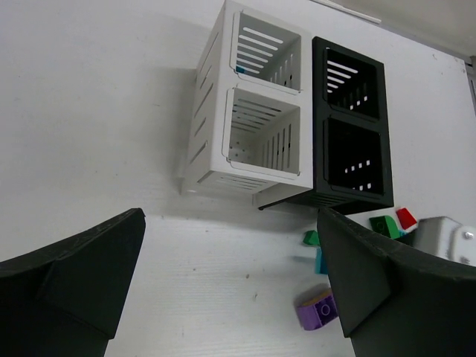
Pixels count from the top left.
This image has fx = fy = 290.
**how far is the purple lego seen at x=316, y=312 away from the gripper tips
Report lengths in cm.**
29.1 cm

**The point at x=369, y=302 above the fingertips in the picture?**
no

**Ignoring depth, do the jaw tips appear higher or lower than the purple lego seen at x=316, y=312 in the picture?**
higher

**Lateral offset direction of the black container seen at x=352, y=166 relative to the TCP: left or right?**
right

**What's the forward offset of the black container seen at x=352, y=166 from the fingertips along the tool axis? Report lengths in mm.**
170 mm

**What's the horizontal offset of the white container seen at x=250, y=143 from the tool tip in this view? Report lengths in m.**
0.020 m to the right

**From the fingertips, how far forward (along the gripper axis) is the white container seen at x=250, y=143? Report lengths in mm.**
206 mm

